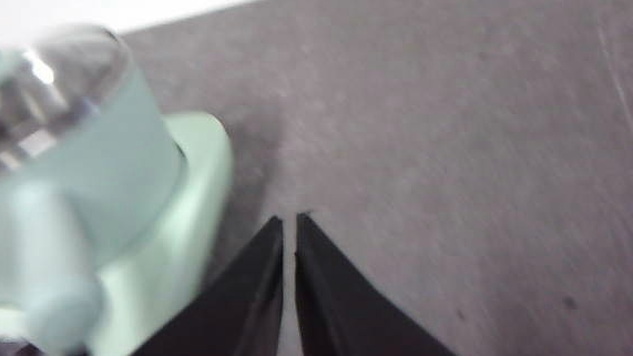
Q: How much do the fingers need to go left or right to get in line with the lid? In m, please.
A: Left by 0.161 m
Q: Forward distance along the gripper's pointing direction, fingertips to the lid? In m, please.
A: Roughly 0.162 m
